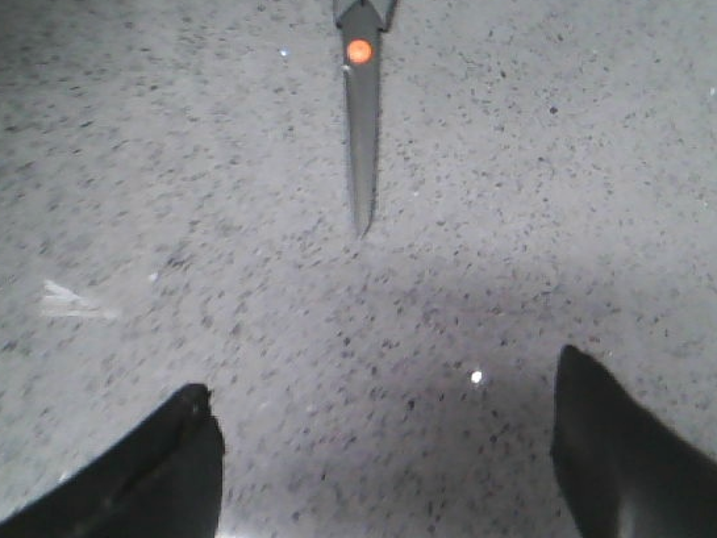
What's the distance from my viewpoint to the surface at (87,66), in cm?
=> 27.2 cm
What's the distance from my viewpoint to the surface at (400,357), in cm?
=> 24.6 cm
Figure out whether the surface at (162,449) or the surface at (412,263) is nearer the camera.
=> the surface at (162,449)
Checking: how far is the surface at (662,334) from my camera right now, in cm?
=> 25.3 cm
